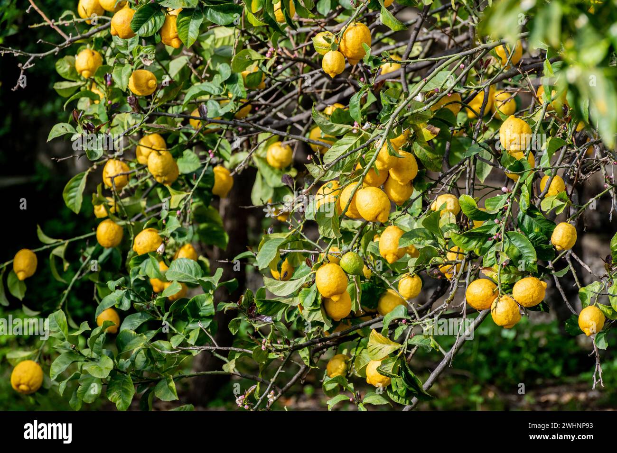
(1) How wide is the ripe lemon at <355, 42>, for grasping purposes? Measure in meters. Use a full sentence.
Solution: The width across the ripe lemon at <355, 42> works out to 0.06 metres.
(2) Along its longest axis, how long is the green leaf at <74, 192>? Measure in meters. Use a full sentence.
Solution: Taking its longest dimension, the green leaf at <74, 192> measures about 0.09 metres.
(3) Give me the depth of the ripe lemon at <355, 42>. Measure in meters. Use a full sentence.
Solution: From the viewpoint of this photo, the ripe lemon at <355, 42> is 1.62 metres away.
